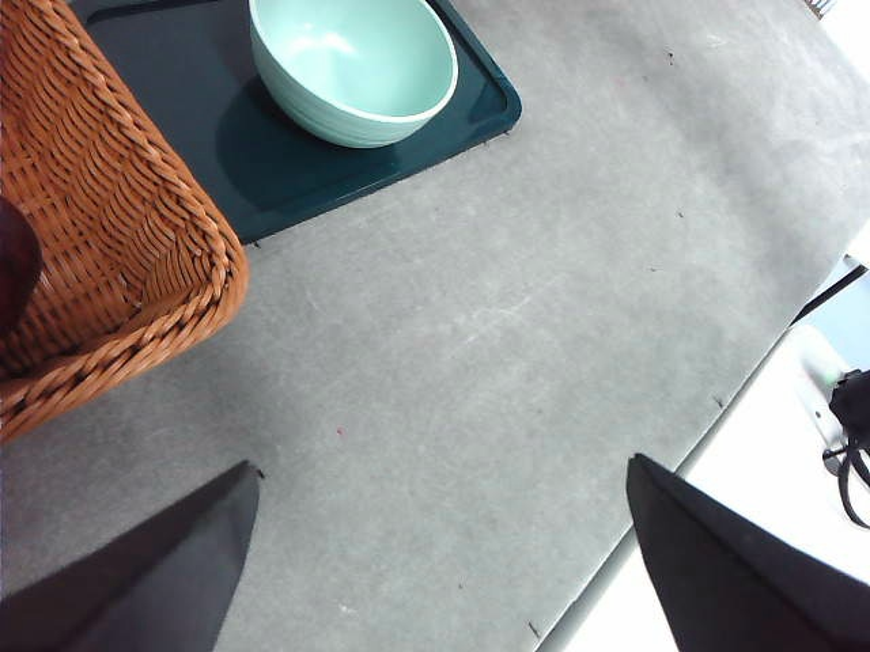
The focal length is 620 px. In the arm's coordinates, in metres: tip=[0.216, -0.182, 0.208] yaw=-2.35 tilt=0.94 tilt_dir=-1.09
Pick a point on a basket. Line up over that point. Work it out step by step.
Basket: pixel (124, 245)
Spot straight below the gripper: (287, 589)
Offset right in the image ≈ -0.095 m
Offset up in the image ≈ 0.136 m
Image right, in the arm's axes = (cos(yaw), sin(yaw)) = (cos(-2.35), sin(-2.35)) = (-0.703, -0.711)
Image up, in the arm's axes = (-sin(yaw), cos(yaw)) = (0.711, -0.703)
Move = offset right × image right + offset up × image up = -0.095 × (-0.703, -0.711) + 0.136 × (0.711, -0.703) = (0.163, -0.028) m
Goal = tip + move = (0.216, -0.182) + (0.163, -0.028) = (0.379, -0.210) m
Length of the move = √(0.163² + (-0.028)²) = 0.165 m
Lined up already (within 0.02 m)? 0.165 ≥ 0.02, so no
